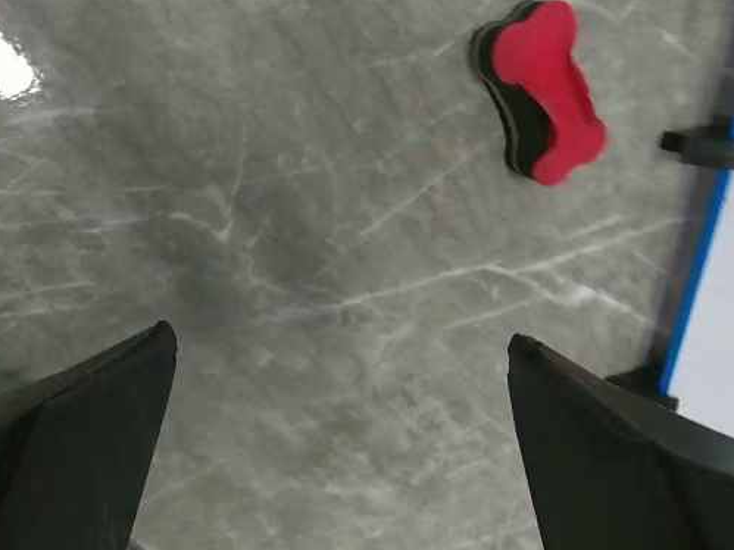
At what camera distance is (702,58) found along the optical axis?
272mm

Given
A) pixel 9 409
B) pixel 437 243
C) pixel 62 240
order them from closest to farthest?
pixel 9 409 < pixel 62 240 < pixel 437 243

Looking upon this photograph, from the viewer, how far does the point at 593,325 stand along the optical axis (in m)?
0.329

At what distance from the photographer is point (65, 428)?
0.095 meters

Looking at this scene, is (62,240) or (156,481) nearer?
(62,240)

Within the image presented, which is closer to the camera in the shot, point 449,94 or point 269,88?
point 269,88

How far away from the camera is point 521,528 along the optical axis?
0.394m

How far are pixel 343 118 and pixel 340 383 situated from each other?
0.129 meters

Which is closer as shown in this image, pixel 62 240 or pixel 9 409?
pixel 9 409

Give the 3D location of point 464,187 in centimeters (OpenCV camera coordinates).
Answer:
(4.3, -3.9, 25.8)

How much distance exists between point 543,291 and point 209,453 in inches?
7.34

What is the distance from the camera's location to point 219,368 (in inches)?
10.10

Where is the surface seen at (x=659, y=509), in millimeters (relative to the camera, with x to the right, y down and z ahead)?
(34, 27, 67)

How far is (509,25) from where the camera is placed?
21.3 cm

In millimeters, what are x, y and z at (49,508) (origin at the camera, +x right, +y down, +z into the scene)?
(-50, 37, 90)

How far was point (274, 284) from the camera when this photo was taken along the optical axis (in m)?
0.247

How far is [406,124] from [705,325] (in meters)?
0.209

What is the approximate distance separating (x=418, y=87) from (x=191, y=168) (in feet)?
0.311

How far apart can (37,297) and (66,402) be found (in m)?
0.143

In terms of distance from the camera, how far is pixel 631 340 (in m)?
0.346

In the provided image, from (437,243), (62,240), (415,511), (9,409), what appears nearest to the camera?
(9,409)

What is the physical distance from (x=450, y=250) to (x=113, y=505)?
0.190 meters

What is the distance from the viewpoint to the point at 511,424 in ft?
1.121
